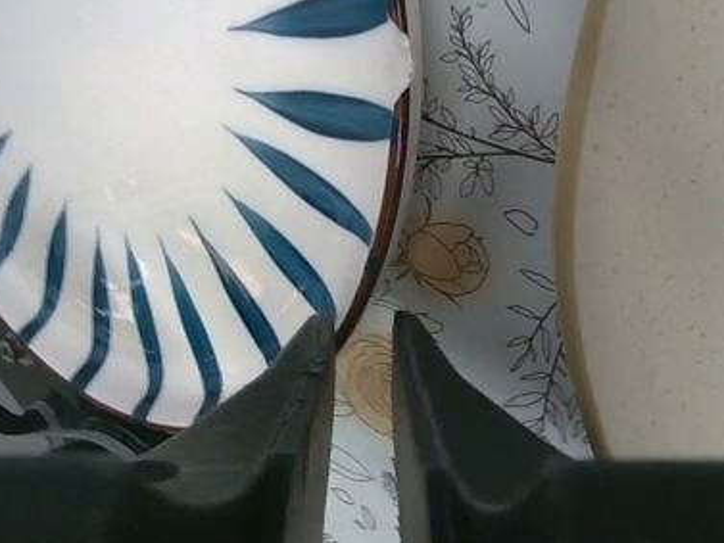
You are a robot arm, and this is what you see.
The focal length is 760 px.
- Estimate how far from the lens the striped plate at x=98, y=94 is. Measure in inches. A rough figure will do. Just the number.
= 8
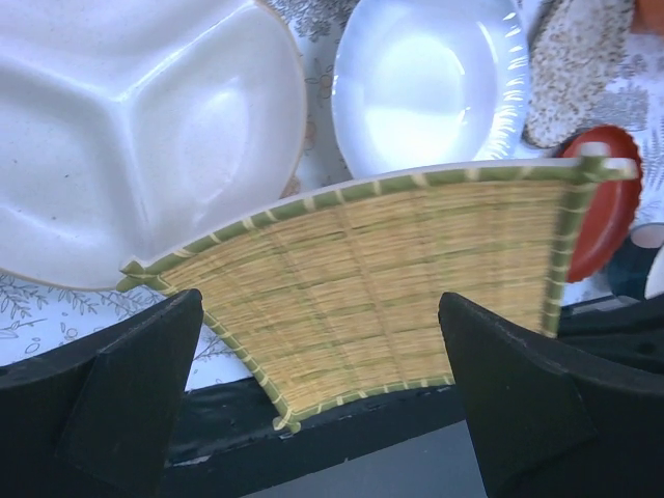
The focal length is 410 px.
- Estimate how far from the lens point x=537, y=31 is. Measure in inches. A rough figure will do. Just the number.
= 14
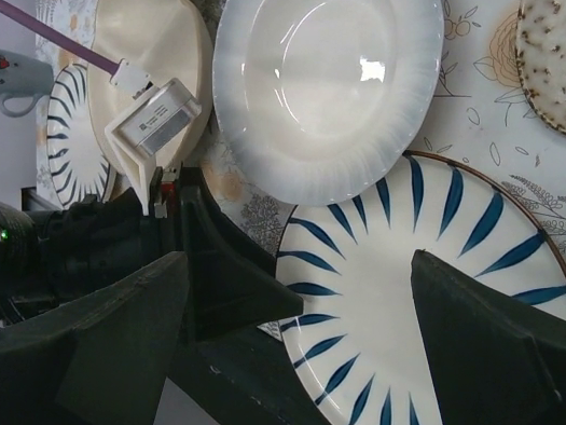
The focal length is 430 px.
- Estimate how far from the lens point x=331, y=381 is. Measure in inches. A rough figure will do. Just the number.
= 12
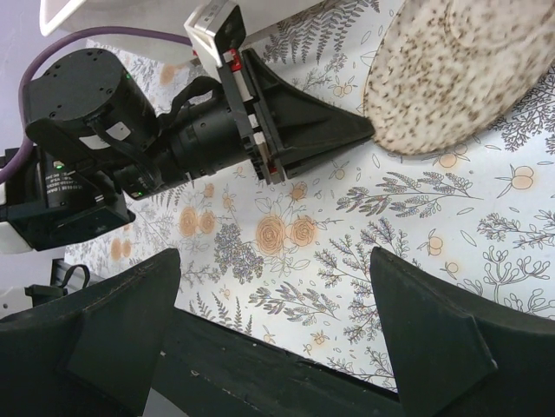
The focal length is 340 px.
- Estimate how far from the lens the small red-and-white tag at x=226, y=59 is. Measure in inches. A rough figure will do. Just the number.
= 10
